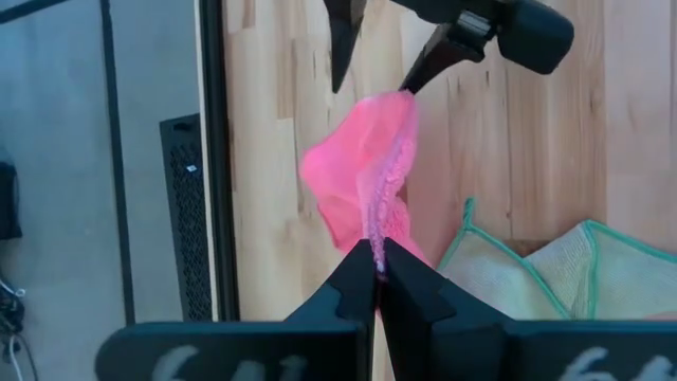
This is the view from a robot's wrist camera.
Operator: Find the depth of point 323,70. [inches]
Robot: Around 15.3 in
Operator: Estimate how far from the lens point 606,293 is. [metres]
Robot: Around 0.291 m
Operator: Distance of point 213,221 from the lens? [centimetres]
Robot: Around 43.4 cm
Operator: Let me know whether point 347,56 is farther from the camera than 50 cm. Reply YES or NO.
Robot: NO
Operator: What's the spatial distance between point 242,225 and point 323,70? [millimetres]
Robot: Around 217 mm
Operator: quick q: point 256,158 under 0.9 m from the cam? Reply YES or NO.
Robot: YES
